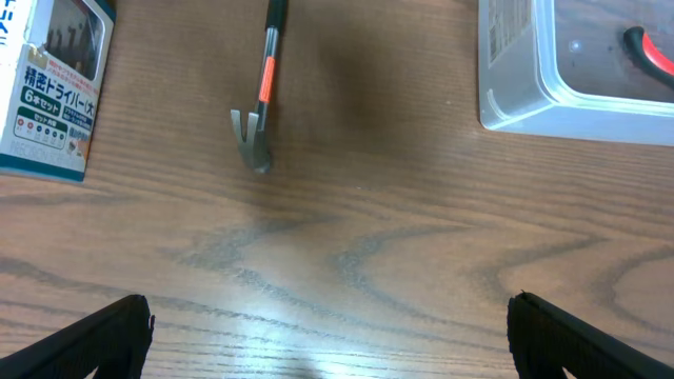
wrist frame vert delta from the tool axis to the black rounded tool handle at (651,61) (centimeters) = 4.4 up
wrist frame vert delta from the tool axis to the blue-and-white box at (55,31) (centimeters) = 6.9 up
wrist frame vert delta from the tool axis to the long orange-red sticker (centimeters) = 3.7 up
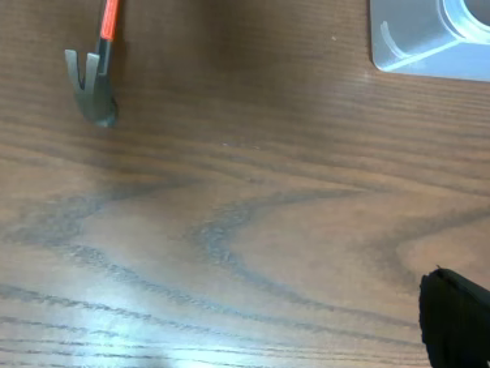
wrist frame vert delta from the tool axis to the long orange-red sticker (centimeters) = 3.4 up
